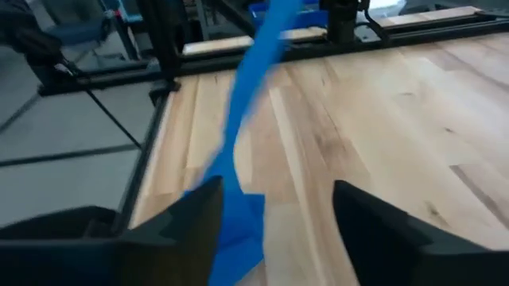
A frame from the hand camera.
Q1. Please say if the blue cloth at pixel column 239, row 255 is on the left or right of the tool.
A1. Left.

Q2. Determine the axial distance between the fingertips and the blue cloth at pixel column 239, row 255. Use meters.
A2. 0.084 meters.

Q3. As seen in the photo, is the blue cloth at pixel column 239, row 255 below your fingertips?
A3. Yes.

